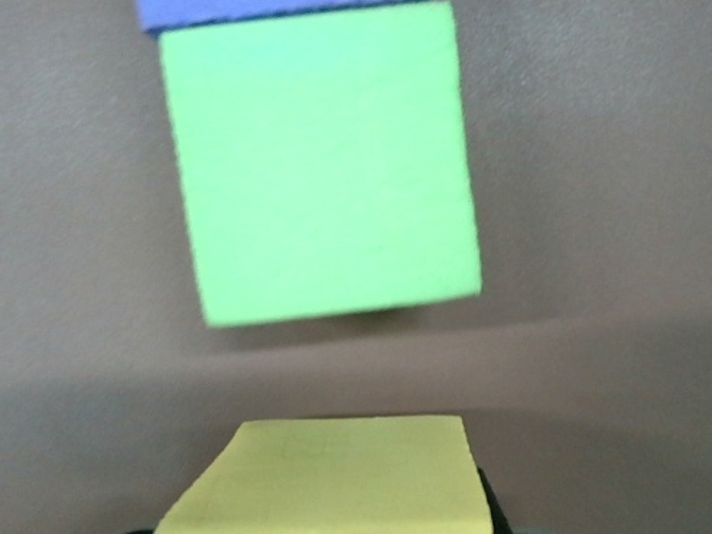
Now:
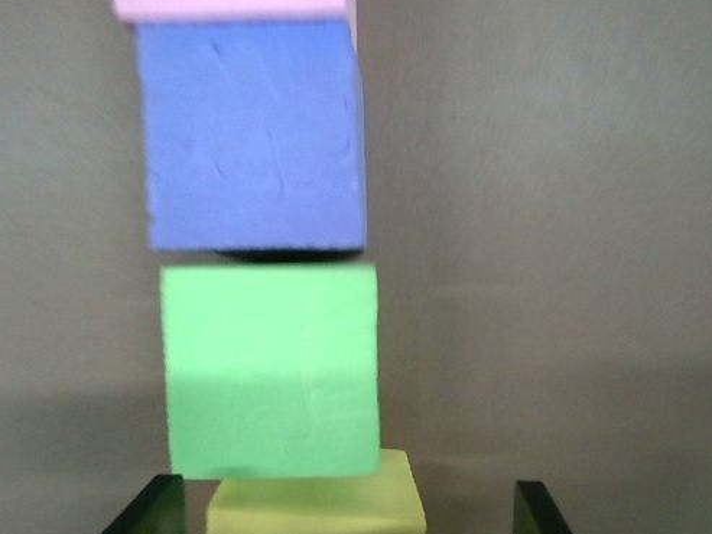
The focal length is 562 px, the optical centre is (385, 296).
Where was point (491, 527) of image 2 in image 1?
[587, 396]
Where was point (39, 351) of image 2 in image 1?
[15, 205]
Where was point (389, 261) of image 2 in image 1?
hidden
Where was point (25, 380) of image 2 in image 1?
[1, 243]
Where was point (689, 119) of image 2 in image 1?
out of view
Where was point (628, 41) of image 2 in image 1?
out of view
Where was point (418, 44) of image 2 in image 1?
out of view
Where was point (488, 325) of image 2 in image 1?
[576, 134]
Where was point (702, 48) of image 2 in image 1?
out of view
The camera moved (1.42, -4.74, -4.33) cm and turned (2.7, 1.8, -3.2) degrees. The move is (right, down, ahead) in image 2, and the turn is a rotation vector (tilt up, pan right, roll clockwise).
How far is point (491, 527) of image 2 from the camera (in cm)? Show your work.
In image 1: (587, 396)
Lens distortion: small
Without the rotation = (587, 396) rotated by (-2.7, -1.8, 3.2) degrees = (563, 433)
Parallax in y = 433 - 527 = -94 px
Pixels from centre = 433 - 296 = 137 px
Depth = (focal length × move down - pixels from centre × move ahead) / parallax = (562 × (-4.74) - 137 × (-4.33)) / (-94) = (-2663.88 - (-593.21)) / (-94) = -2070.67 / (-94) = 22.0 cm
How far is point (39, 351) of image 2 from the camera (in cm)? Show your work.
In image 1: (15, 205)
Lens distortion: small
Without the rotation = (15, 205) rotated by (-2.7, -1.8, 3.2) degrees = (-3, 209)
Parallax in y = 209 - 351 = -142 px
Pixels from centre = 209 - 296 = -87 px
Depth = (focal length × move down - pixels from centre × move ahead) / parallax = (562 × (-4.74) - (-87) × (-4.33)) / (-142) = (-2663.88 - 376.71) / (-142) = -3040.59 / (-142) = 21.4 cm
